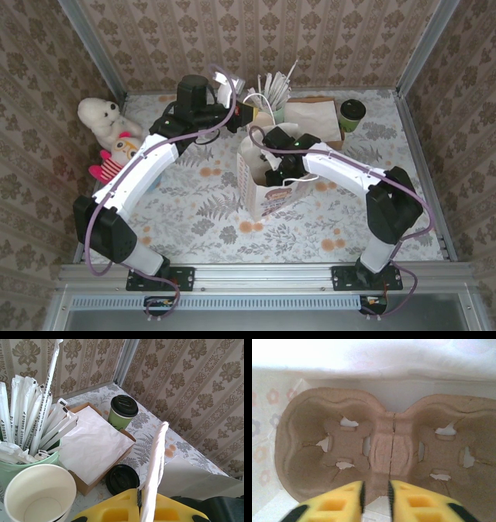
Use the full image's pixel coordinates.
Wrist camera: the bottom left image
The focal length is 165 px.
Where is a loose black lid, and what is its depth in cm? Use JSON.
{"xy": [122, 479], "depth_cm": 44.8}
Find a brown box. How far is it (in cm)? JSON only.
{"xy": [90, 486], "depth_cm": 37.5}
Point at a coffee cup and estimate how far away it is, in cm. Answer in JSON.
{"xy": [122, 414], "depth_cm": 48.4}
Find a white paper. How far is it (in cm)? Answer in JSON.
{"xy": [94, 445], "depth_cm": 45.5}
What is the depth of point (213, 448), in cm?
72.3
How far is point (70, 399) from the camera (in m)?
0.596
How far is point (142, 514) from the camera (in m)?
0.064
